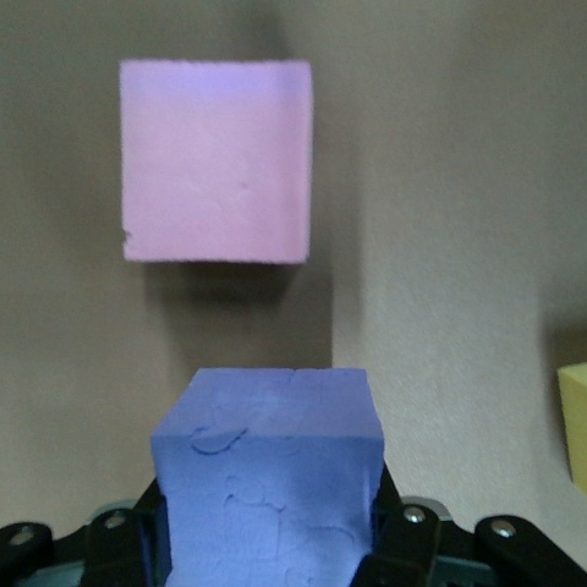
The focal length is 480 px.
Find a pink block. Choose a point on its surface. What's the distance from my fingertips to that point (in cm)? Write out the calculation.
Where the fingertips would meet: at (277, 467), depth ~ 16.4 cm
Pink block: at (217, 133), depth ~ 14.8 cm
Ahead = object depth - fingertip depth = 14.8 - 16.4 = -1.6 cm
Right of the fingertips ~ -1.8 cm
Down from the fingertips ~ -11.0 cm
Distance = sqrt(ahead**2 + right**2 + down**2) = sqrt((-1.6)**2 + (-1.8)**2 + (-11.0)**2) = 11.3 cm
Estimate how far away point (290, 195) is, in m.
0.150
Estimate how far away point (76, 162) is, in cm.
20.8
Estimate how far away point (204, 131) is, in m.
0.148
